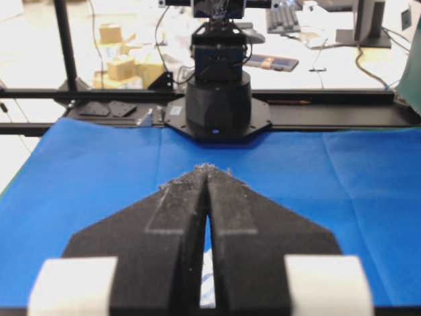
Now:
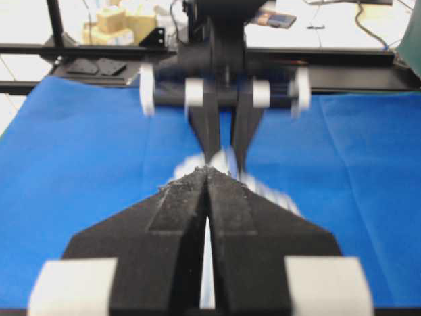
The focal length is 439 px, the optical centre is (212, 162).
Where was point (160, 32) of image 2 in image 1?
[168, 76]
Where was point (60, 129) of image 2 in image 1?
[72, 167]
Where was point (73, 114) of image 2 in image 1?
[85, 153]
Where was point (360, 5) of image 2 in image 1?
[360, 48]
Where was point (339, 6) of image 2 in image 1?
[339, 50]
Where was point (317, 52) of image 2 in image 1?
[319, 92]
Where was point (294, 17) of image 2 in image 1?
[297, 61]
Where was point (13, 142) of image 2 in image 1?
[27, 179]
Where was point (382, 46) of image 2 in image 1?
[382, 86]
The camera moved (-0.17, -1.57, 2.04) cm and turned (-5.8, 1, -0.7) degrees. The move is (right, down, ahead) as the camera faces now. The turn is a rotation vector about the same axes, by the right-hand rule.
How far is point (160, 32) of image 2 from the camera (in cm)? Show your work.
Same point in image 1: (168, 76)
Lens distortion: small
With the camera's turn undone = (168, 76) rotated by (5.8, -1, 0.7) degrees = (160, 28)
Parallax in y = 28 - 32 = -4 px, too small to triangulate
Estimated depth: about 93.3 cm
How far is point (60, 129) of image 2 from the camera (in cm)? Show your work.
Same point in image 1: (72, 167)
Lens distortion: small
With the camera's turn undone = (72, 167) rotated by (5.8, -1, 0.7) degrees = (63, 121)
Parallax in y = 121 - 129 = -8 px, too small to triangulate
Estimated depth: about 68.6 cm
